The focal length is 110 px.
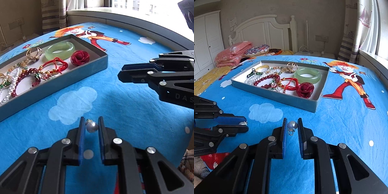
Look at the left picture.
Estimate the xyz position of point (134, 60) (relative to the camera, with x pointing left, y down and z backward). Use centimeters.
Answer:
(-9.1, -8.7, -24.3)

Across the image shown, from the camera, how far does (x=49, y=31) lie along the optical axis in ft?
2.617

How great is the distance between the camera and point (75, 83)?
0.630ft

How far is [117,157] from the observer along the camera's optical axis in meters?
0.068

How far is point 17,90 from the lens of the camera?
0.586 ft

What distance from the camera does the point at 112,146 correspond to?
7.6 centimetres

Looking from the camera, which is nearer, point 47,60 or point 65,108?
point 65,108

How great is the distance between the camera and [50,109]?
0.157 m

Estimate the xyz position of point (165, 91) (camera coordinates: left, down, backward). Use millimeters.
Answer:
(-65, -5, -90)

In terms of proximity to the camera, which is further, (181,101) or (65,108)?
(65,108)

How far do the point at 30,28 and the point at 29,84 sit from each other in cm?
117.0

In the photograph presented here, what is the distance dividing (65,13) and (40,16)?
55.3 cm

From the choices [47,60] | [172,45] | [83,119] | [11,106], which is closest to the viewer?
[83,119]

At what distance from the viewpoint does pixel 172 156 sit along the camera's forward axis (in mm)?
109

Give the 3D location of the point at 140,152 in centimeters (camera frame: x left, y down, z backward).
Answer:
(-3.4, 4.3, -7.2)

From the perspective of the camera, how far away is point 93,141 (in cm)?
12.9

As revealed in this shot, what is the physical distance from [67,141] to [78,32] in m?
0.422

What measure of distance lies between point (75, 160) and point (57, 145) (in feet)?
0.058

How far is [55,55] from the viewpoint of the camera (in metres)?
0.223

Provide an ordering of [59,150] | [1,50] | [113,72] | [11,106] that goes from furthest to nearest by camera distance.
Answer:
[1,50], [113,72], [11,106], [59,150]

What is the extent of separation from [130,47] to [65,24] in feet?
2.174

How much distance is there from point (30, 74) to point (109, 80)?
173 mm
